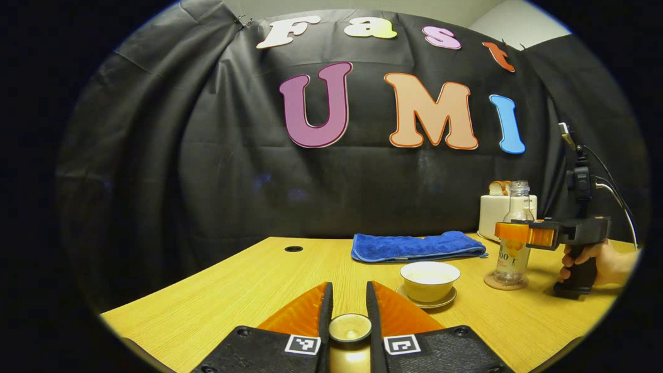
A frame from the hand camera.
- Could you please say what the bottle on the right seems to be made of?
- The bottle seems to be made of clear glass.
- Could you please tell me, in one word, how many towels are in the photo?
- One
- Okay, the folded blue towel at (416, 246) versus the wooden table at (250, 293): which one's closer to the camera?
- Looks like the wooden table.
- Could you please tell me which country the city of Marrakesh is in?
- Morocco
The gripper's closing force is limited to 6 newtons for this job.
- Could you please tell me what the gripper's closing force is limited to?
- The closing force is limited to 6 newtons.
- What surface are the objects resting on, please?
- A light wooden table
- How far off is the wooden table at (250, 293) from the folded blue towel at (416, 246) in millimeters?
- About 363 mm apart.
